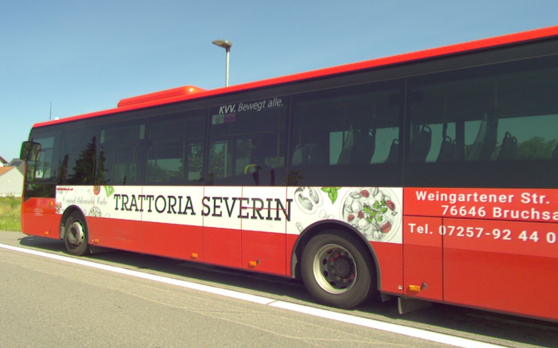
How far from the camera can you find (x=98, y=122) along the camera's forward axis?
8.50 meters

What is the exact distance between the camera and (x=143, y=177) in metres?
7.58

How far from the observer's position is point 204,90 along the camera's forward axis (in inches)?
272

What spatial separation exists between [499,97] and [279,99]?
10.3ft

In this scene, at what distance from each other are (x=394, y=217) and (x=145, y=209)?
437 centimetres

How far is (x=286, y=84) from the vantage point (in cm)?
588

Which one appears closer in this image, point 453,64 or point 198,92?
point 453,64

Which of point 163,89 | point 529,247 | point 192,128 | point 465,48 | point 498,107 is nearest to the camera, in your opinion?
point 529,247

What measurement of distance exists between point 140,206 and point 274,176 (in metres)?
2.88

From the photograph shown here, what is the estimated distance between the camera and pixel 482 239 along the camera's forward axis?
448cm

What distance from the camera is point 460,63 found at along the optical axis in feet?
15.7

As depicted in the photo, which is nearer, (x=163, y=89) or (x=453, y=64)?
(x=453, y=64)

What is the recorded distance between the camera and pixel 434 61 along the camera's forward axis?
4850 mm

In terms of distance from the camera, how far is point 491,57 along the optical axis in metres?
4.49

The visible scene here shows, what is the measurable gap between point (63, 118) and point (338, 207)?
7.04 meters

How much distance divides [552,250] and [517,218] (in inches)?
14.7

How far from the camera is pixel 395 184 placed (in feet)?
16.4

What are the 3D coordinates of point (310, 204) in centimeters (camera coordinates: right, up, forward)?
(38, -37, 556)

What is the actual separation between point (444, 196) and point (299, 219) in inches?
69.9

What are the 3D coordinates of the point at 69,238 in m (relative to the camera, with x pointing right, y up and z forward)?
(-4.45, -1.33, 8.92)

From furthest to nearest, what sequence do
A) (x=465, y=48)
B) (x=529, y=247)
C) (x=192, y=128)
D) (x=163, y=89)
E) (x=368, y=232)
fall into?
(x=192, y=128), (x=163, y=89), (x=368, y=232), (x=465, y=48), (x=529, y=247)

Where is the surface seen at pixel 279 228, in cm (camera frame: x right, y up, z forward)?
(0, -70, 576)

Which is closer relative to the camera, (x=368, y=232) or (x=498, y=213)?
(x=498, y=213)
